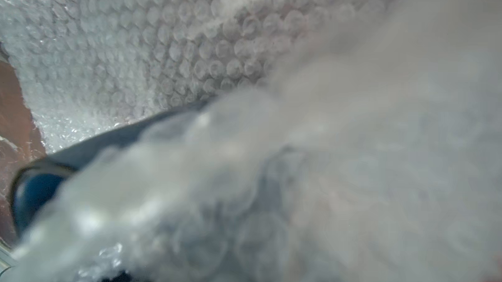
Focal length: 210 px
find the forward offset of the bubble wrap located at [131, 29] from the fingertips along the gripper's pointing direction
The bubble wrap located at [131, 29] is 80 mm ahead.
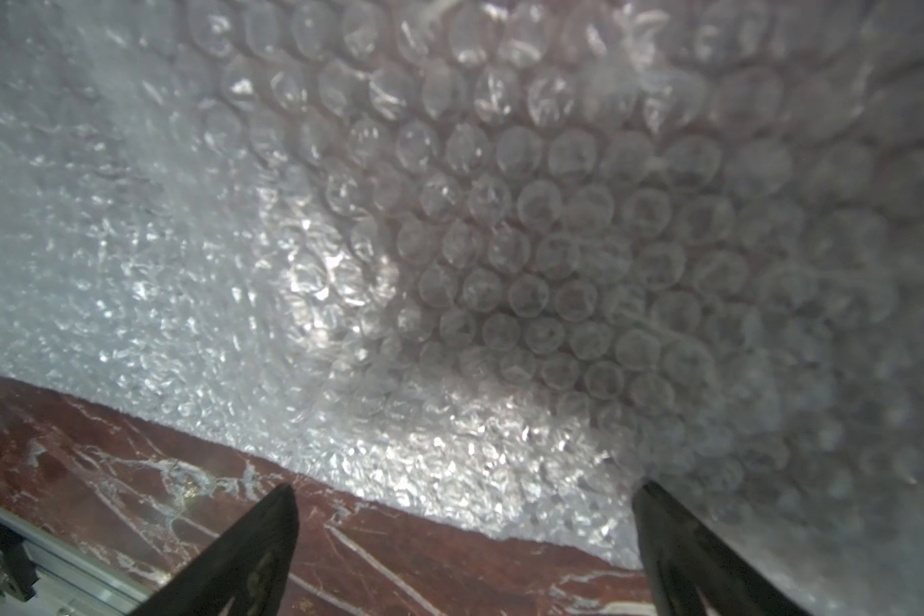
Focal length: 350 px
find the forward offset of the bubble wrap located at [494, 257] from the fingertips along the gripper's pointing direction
The bubble wrap located at [494, 257] is 17 mm ahead.
